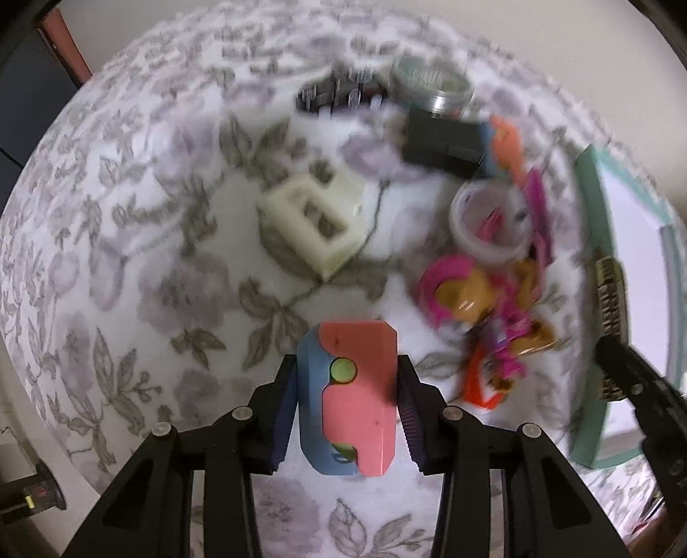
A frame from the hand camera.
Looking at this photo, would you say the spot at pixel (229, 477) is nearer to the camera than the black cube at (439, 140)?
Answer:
Yes.
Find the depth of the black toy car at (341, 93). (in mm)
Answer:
The estimated depth of the black toy car at (341, 93) from the camera is 171 millimetres.
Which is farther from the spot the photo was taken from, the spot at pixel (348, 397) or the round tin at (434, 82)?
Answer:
Of the spot at pixel (348, 397) and the round tin at (434, 82), the more remote from the camera is the round tin at (434, 82).
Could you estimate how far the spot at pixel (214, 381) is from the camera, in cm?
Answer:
The spot at pixel (214, 381) is at a depth of 14.0 centimetres.
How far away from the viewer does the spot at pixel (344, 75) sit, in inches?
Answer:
In this image, the depth of the spot at pixel (344, 75) is roughly 6.6 inches.
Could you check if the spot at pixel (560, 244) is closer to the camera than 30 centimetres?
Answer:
Yes.
